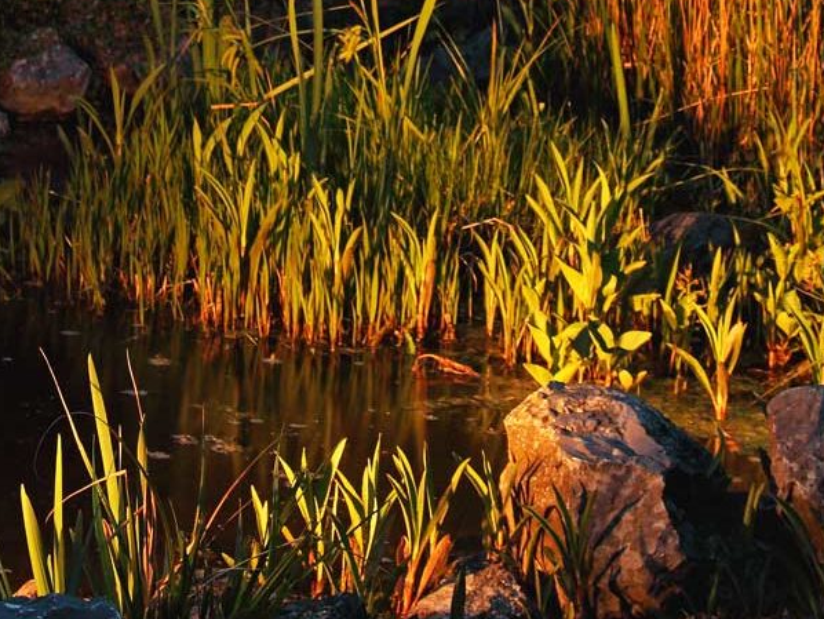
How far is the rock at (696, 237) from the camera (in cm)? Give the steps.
Edges: (652, 236), (740, 236)
Real size ≈ 25.0 cm
Size in the image = 740 - 652 = 88 px
Focal length ≈ 2190 px
Depth = focal length * real size / size in the image = 2190 * 25.0 / 88 = 622.2 cm
